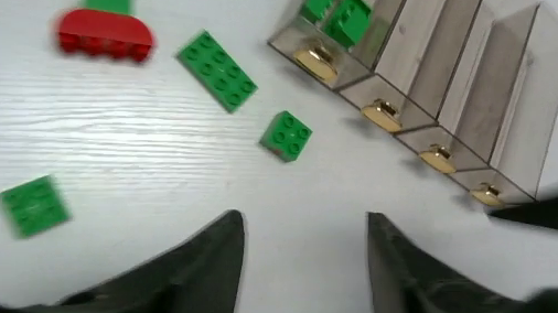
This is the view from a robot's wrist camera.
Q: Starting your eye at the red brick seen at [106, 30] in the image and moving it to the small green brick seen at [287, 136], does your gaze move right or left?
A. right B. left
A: A
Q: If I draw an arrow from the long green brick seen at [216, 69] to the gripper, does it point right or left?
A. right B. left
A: A
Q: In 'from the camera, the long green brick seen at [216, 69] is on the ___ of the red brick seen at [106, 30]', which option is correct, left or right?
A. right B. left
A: A
